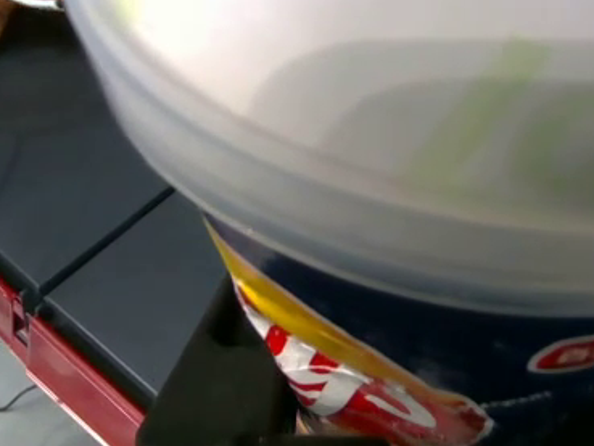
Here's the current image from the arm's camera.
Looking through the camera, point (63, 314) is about 0.289 m away.
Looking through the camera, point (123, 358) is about 0.271 m away.
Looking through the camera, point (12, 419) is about 1.162 m away.
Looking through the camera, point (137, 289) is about 0.294 m away.
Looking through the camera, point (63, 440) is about 1.132 m away.
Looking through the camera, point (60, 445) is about 1.129 m away.
